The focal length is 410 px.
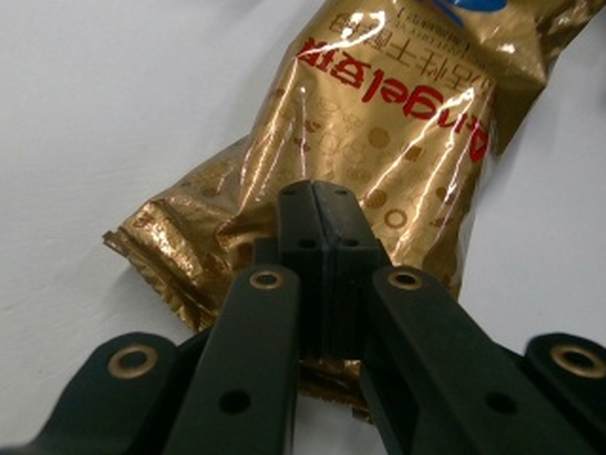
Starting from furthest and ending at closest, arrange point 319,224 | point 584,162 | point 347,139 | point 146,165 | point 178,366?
1. point 584,162
2. point 146,165
3. point 347,139
4. point 319,224
5. point 178,366

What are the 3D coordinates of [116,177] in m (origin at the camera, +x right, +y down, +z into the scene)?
(-0.061, -0.016, 0.132)

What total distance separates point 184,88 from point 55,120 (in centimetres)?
4.7

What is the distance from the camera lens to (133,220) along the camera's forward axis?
0.317ft

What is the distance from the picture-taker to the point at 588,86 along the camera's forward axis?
21.3 cm

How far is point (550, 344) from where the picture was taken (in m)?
0.063

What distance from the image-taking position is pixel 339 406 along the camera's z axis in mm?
109

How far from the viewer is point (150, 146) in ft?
0.461

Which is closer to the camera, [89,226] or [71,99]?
[89,226]

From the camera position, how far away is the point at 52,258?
114 millimetres

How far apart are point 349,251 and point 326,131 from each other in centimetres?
4.8

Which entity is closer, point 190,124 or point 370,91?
point 370,91

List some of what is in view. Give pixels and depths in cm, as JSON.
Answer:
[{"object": "bag", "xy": [262, 228], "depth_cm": 10.2}]

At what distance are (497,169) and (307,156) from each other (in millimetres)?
95

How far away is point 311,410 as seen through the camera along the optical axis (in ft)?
0.354

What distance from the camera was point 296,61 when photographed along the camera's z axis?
0.122 m

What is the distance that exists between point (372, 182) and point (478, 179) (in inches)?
1.34

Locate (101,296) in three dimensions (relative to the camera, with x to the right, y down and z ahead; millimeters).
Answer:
(-56, 19, 111)
